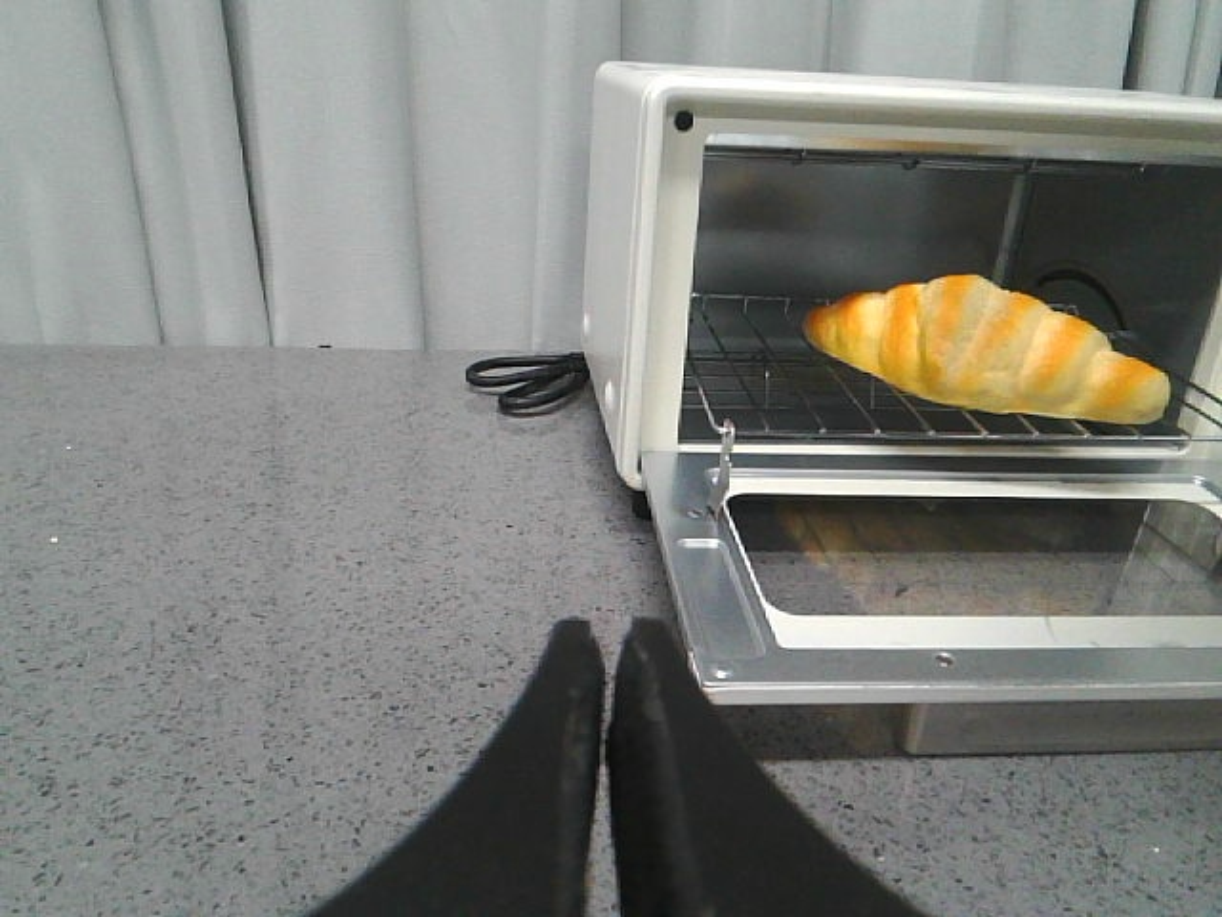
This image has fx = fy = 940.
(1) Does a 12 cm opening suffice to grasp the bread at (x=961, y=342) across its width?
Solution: yep
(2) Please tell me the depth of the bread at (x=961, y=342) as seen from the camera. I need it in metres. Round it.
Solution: around 0.41 m
